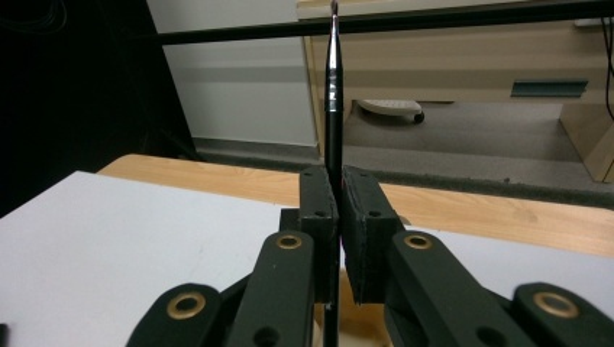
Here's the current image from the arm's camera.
which of the spot at pixel column 322, row 86 and the spot at pixel column 91, row 210 does the camera see from farther away
1: the spot at pixel column 91, row 210
2: the spot at pixel column 322, row 86
Answer: 2: the spot at pixel column 322, row 86
I'd like to know the distance between the spot at pixel column 566, row 155 and the spot at pixel column 383, row 126.
1: 0.84 metres
2: 0.23 metres
3: 0.12 metres
4: 0.44 metres
Answer: 1: 0.84 metres
At what distance from the camera does the spot at pixel column 383, row 126 appear?
1: 1.78 metres
2: 2.85 metres
Answer: 1: 1.78 metres
Determine the distance from the spot at pixel column 374, row 91 to the spot at pixel column 115, row 197.
1: 1.12 metres
2: 0.27 metres
3: 2.28 metres
4: 0.55 metres
Answer: 1: 1.12 metres
Measure the straight-line distance from the spot at pixel column 91, row 210 to the spot at pixel column 322, row 86.
1: 0.28 metres
2: 1.12 metres
3: 0.14 metres
4: 0.56 metres
Answer: 2: 1.12 metres
For this image, determine the depth of the spot at pixel column 577, row 113.
1: 2.63 metres
2: 1.38 metres
3: 0.72 metres
Answer: 2: 1.38 metres
Work out how far the spot at pixel column 374, row 91 is from the camera's viewpoint.
1: 1.35 metres
2: 0.80 metres
Answer: 1: 1.35 metres
